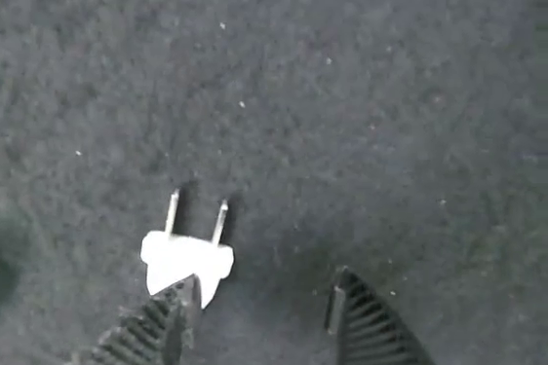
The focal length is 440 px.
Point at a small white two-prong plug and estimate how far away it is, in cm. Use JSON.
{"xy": [188, 257], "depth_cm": 12.2}
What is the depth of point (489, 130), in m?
0.112
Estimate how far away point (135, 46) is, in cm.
10.5
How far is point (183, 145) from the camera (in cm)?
11.4
